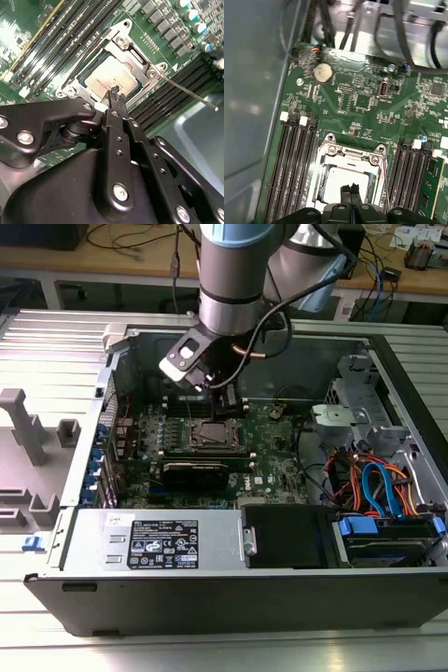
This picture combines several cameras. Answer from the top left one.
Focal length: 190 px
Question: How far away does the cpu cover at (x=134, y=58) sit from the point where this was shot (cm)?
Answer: 17.6 centimeters

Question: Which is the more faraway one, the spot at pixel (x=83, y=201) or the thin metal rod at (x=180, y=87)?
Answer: The thin metal rod at (x=180, y=87)

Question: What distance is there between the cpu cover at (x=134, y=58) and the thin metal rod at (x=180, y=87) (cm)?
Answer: 5.0 centimeters

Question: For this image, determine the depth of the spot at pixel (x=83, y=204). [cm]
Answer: 6.2 centimeters

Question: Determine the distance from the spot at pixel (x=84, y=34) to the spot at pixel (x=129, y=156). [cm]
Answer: 12.3 centimeters

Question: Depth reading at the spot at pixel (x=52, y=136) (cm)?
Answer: 9.9 centimeters

